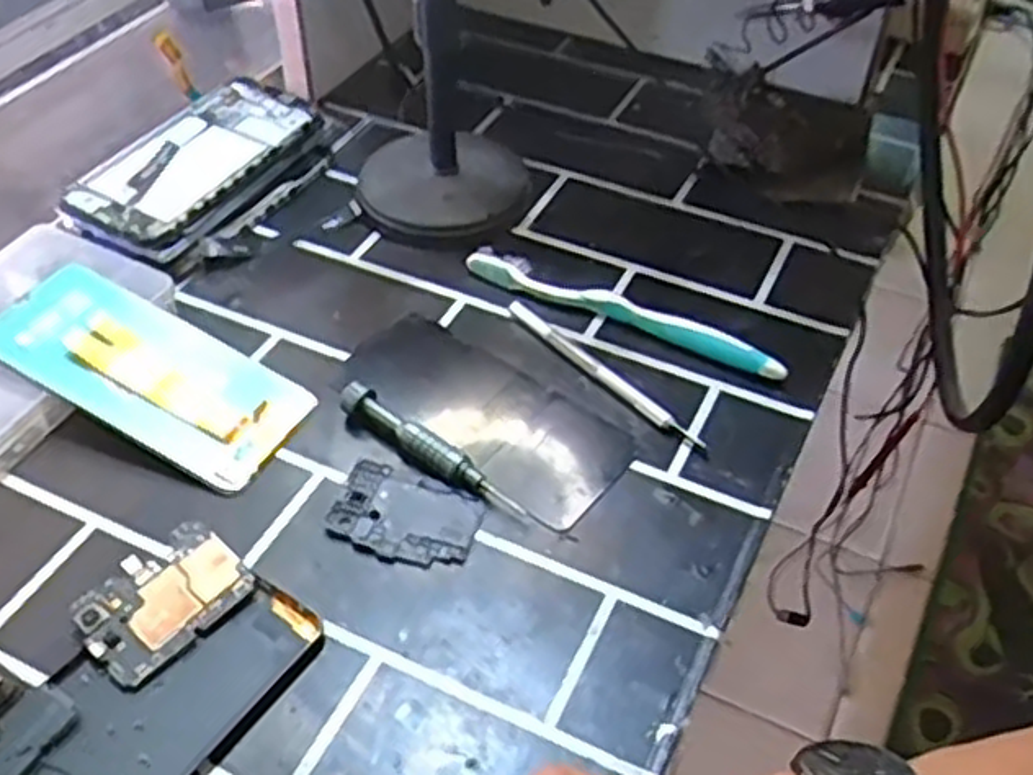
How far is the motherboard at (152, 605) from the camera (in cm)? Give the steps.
Opposite edges: (93, 658), (225, 542)
Physical size across the line of sight ~ 7.4 cm
Size in pixels = sqrt((225 - 93)**2 + (658 - 542)**2) = 176 px
Focal length ~ 1000 px
Distance from the camera = focal length * physical size / size in pixels = 1000 * 7.4 / 176 = 42.0 cm
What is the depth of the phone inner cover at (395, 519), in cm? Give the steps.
Opposite edges: (338, 494), (472, 545)
Physical size across the line of sight ~ 6.6 cm
Size in pixels = sqrt((472 - 338)**2 + (545 - 494)**2) = 143 px
Distance from the camera = focal length * physical size / size in pixels = 1000 * 6.6 / 143 = 46.2 cm
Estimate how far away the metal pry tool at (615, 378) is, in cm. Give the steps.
Opposite edges: (510, 305), (704, 451)
Physical size across the line of sight ~ 12.7 cm
Size in pixels = sqrt((704 - 510)**2 + (451 - 305)**2) = 243 px
Distance from the camera = focal length * physical size / size in pixels = 1000 * 12.7 / 243 = 52.3 cm
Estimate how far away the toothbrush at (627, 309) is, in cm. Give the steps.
Opposite edges: (465, 258), (787, 369)
Physical size across the line of sight ~ 18.9 cm
Size in pixels = sqrt((787 - 465)**2 + (369 - 258)**2) = 341 px
Distance from the camera = focal length * physical size / size in pixels = 1000 * 18.9 / 341 = 55.4 cm
